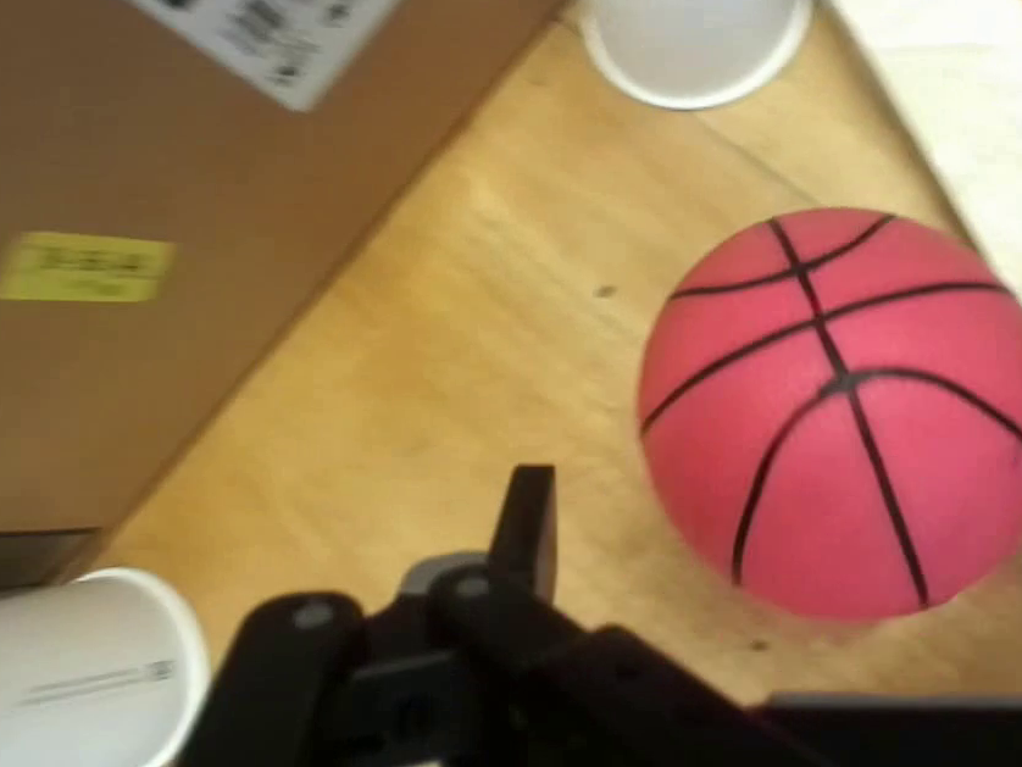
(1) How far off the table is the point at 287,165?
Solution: Its height is 7.0 centimetres.
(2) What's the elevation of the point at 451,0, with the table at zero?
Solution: Its height is 5.7 centimetres.
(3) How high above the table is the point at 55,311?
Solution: Its height is 10.9 centimetres.
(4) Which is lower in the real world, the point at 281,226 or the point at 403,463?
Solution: The point at 403,463 is lower.
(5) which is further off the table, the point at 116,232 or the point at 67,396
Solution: It's the point at 116,232.
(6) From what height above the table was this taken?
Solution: It's 33.1 centimetres up.
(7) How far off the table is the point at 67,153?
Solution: It's 14.1 centimetres up.
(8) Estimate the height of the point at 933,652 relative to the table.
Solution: Its height is 0.0 centimetres.
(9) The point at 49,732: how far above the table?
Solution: It's 6.7 centimetres up.
